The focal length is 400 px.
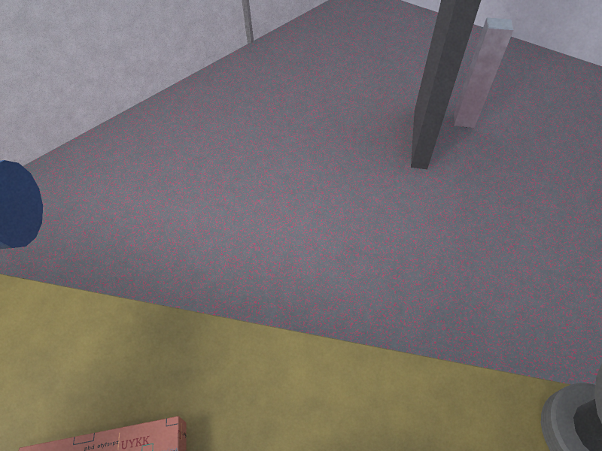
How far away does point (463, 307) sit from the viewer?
5.347 ft

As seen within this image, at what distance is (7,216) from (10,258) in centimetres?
174.3

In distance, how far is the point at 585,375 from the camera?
1.454 m

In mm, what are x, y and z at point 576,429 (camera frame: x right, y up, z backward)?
(327, -243, -473)

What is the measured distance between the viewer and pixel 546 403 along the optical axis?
515mm

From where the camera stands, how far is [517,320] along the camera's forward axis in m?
1.589

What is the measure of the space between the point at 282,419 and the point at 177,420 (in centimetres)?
13.3

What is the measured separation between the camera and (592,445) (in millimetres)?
452

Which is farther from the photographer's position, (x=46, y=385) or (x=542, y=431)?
(x=46, y=385)

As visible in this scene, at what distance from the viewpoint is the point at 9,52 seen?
6.183ft

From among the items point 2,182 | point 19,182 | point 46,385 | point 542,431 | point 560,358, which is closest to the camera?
point 2,182

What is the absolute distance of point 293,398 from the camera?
0.537 meters

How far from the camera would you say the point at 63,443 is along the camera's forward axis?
47.5 centimetres

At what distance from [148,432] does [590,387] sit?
0.553m

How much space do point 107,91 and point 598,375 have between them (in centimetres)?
259.4

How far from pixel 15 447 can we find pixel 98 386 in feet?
0.367

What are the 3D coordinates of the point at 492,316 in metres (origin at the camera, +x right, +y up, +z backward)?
(0.772, -0.369, -1.601)

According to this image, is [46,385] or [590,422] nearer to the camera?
[590,422]

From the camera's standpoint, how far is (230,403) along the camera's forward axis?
1.754 ft

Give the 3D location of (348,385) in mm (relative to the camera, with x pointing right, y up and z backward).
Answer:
(66, -220, -545)

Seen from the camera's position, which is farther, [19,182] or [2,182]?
[19,182]

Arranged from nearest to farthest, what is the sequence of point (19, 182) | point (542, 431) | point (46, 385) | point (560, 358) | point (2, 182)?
point (2, 182) < point (19, 182) < point (542, 431) < point (46, 385) < point (560, 358)

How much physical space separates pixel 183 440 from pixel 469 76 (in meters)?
2.208
